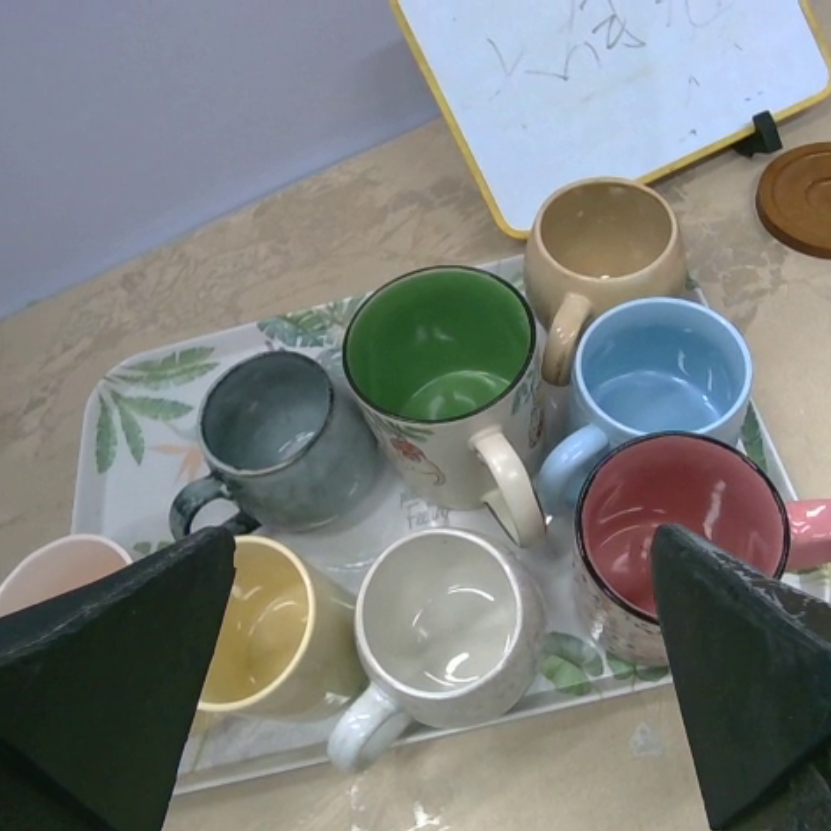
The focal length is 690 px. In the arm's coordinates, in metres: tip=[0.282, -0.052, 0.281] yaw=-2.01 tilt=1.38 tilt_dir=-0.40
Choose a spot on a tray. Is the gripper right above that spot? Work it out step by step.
Tray: at (136, 380)
Going straight down, the gripper lands at: (537, 721)
Gap right in the image ≈ -0.291 m
Gap up in the image ≈ 0.243 m
Image right, in the arm's axes = (cos(yaw), sin(yaw)) = (cos(-2.01), sin(-2.01)) = (-0.425, -0.905)
Image up, in the arm's axes = (-sin(yaw), cos(yaw)) = (0.905, -0.425)
Move = gap right × image right + gap up × image up = -0.291 × (-0.425, -0.905) + 0.243 × (0.905, -0.425) = (0.344, 0.160) m
Target = tip + move = (0.282, -0.052) + (0.344, 0.160) = (0.626, 0.108) m
Distance to move = √(0.344² + 0.160²) = 0.379 m
Lined up (within 0.02 m)? 0.379 ≥ 0.02, so no
